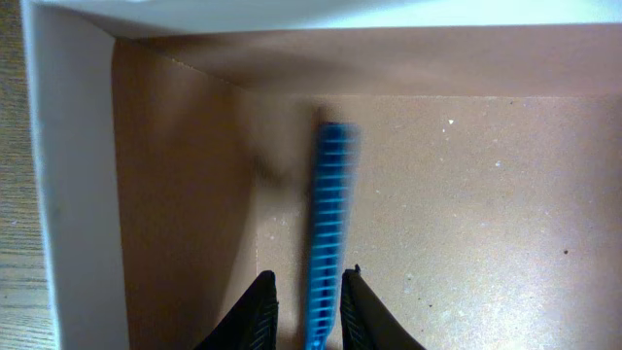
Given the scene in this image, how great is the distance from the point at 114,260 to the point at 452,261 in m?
0.12

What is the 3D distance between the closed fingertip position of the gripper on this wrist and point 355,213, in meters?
0.04

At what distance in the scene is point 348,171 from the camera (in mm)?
127

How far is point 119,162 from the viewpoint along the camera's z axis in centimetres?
5.0

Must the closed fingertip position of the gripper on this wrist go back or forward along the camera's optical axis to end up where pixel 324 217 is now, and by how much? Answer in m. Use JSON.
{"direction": "forward", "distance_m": 0.035}

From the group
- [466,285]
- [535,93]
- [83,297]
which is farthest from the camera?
[466,285]

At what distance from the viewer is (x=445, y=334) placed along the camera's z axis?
13.0cm

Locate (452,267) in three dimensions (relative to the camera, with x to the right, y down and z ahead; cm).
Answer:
(5.7, 3.7, 12.6)

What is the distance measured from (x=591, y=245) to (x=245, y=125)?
139mm

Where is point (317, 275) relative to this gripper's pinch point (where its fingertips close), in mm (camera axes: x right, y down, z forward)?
(3, 9, 38)

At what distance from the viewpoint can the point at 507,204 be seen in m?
0.12

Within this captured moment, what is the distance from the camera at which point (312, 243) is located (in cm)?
13.2

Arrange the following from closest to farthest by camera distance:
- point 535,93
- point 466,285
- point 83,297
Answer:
point 83,297 → point 535,93 → point 466,285

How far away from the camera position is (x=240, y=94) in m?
0.11

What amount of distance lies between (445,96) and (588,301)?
98 millimetres

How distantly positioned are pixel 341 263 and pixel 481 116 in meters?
0.08

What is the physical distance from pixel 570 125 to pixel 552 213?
33mm

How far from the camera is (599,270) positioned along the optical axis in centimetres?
12.0

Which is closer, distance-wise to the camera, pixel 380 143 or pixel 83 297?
pixel 83 297

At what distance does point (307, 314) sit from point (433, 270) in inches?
2.21

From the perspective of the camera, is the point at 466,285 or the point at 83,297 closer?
the point at 83,297

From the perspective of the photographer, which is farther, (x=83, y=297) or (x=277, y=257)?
(x=277, y=257)

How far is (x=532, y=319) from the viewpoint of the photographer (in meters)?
0.12

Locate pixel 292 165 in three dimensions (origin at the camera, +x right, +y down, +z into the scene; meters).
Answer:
(-0.008, -0.004, 0.129)

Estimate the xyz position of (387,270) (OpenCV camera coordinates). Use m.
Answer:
(0.031, 0.039, 0.130)

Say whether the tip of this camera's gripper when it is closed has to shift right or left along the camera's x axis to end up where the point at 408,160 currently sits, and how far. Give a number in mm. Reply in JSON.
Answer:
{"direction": "right", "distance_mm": 39}

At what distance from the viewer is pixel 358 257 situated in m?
0.13
